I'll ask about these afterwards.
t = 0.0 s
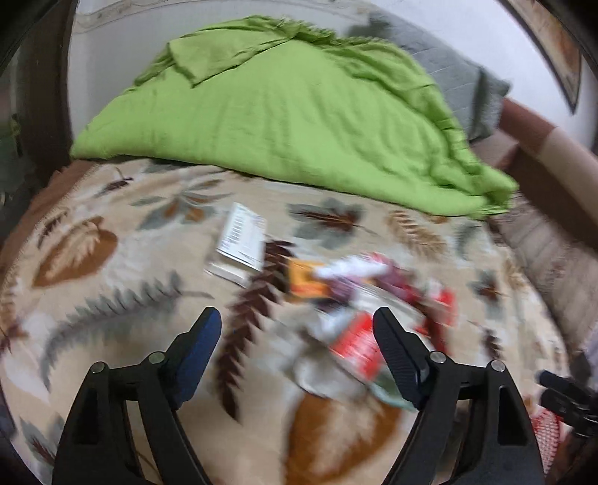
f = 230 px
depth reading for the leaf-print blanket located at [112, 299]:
192 mm
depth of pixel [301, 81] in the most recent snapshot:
421 mm
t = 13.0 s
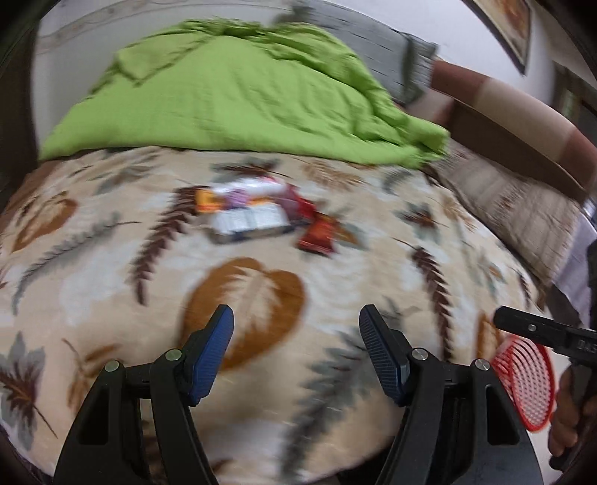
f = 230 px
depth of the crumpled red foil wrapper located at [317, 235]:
289 mm
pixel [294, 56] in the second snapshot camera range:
553 mm
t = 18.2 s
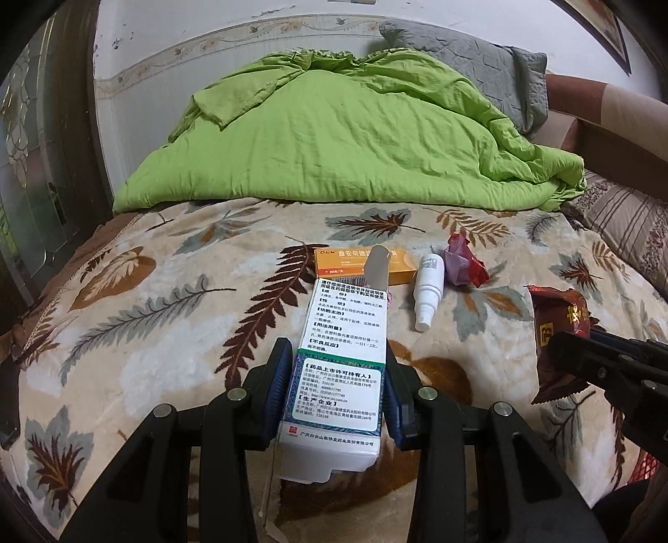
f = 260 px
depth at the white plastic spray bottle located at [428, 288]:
232 mm
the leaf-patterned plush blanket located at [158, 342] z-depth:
196 mm
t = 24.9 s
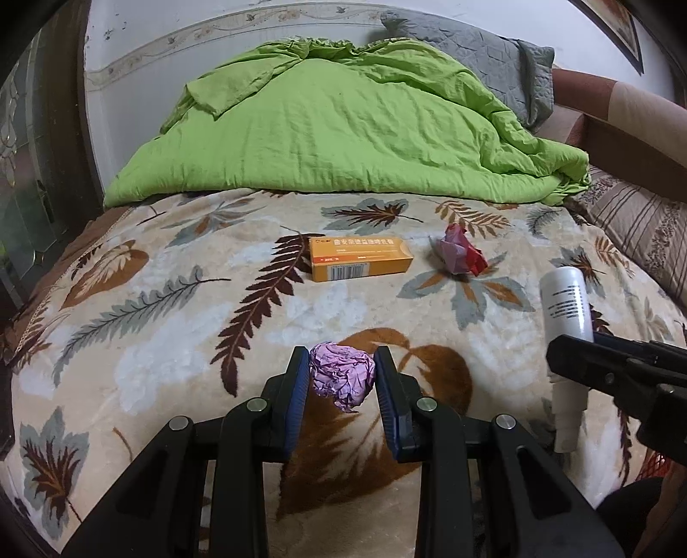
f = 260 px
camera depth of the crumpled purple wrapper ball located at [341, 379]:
104 mm
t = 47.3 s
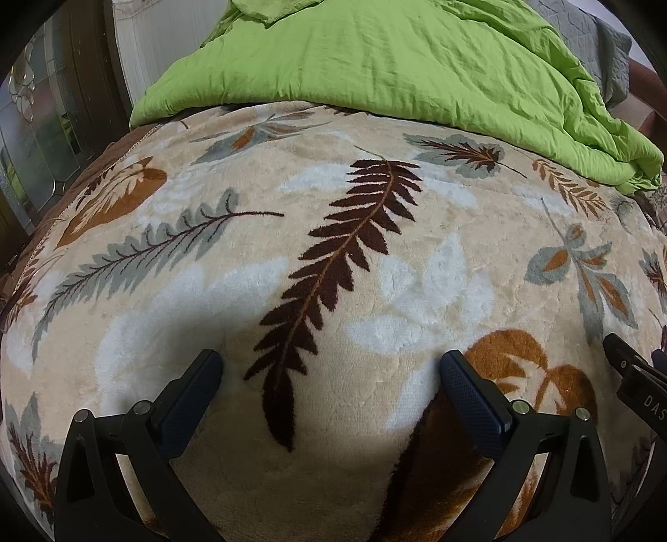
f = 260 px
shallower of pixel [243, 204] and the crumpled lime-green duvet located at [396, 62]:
pixel [243, 204]
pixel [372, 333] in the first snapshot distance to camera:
190 mm
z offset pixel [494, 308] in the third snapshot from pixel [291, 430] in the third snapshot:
165 mm
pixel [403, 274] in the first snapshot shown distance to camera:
329 mm
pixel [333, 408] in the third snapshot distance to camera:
78 mm
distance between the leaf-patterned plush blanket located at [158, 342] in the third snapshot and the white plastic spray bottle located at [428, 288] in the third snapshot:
262 mm
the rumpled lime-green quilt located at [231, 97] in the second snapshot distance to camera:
465 mm
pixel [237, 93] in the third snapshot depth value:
468 mm
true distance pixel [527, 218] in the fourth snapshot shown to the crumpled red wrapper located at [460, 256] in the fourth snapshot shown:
340 mm
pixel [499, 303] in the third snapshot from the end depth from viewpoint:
241 mm
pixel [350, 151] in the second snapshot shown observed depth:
557 mm
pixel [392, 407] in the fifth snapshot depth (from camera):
91 mm
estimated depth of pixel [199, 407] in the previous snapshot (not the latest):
147 mm
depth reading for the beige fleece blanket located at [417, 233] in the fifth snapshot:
158 mm
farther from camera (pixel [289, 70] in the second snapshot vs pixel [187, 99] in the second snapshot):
pixel [289, 70] in the second snapshot
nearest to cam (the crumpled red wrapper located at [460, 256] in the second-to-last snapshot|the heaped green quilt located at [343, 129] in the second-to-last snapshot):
the crumpled red wrapper
